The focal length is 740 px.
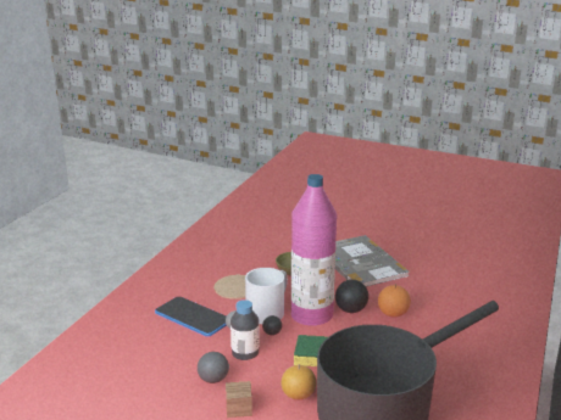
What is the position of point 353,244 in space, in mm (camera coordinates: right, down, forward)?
(178, 84, 1823)

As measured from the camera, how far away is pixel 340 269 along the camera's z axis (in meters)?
1.71

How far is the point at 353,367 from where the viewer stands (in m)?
1.35

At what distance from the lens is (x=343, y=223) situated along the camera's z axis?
195.7 cm

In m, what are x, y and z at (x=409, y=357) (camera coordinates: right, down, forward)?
(0.229, 0.264, 1.309)

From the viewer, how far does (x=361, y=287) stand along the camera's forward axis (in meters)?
1.53

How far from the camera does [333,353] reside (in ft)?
4.29

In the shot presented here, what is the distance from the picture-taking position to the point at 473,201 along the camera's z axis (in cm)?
209.1

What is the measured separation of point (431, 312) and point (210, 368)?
505mm

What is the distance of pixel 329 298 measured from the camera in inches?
59.58

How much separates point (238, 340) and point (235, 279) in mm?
298

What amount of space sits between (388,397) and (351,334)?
0.19 meters

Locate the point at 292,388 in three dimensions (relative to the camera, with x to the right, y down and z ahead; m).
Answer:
(0.020, 0.309, 1.282)

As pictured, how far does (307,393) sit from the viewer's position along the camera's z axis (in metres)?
1.29

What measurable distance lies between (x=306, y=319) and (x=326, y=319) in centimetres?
4.1

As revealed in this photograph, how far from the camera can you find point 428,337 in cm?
127.5
